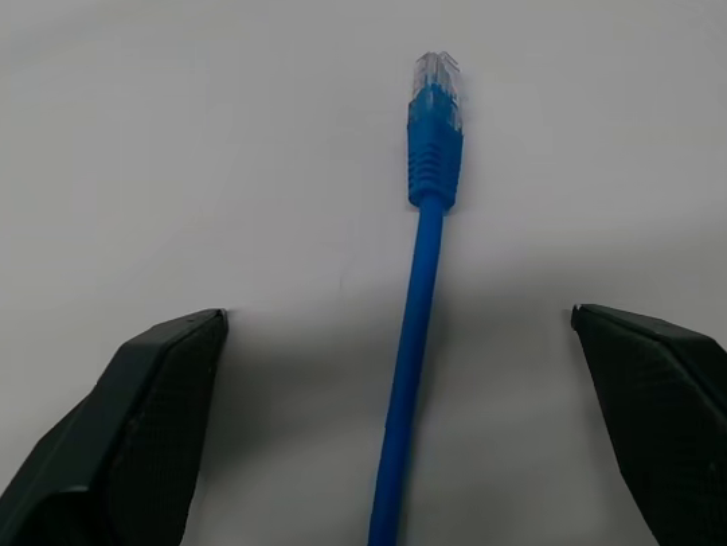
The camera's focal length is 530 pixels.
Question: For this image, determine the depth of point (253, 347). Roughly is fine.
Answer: 99 millimetres.

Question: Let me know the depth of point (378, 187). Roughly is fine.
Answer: 111 millimetres.

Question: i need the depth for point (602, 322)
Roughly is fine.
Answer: 90 millimetres.

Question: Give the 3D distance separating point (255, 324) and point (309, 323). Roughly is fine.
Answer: 10 millimetres.

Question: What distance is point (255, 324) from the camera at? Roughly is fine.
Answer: 100 millimetres.

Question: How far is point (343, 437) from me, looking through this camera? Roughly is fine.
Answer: 93 millimetres.

